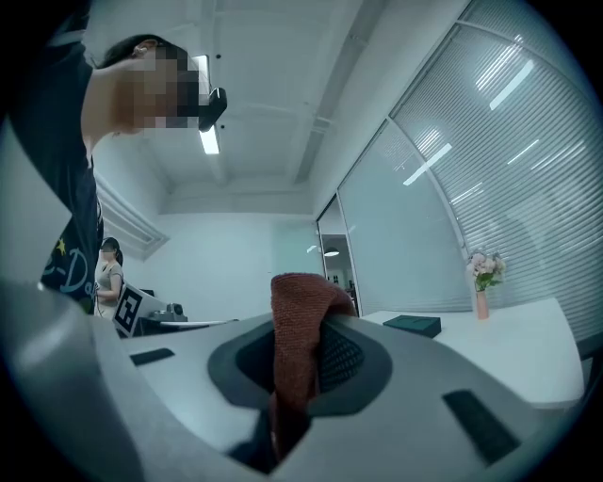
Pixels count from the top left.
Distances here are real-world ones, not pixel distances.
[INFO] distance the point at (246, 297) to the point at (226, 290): 0.36 metres
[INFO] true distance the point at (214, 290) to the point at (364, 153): 2.96 metres
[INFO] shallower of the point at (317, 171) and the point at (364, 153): The point at (364, 153)
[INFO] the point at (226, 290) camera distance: 2.16 metres
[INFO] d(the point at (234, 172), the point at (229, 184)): 0.30 metres
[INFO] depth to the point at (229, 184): 2.94 metres
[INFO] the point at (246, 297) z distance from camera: 2.21 metres
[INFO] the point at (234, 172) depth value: 2.90 metres
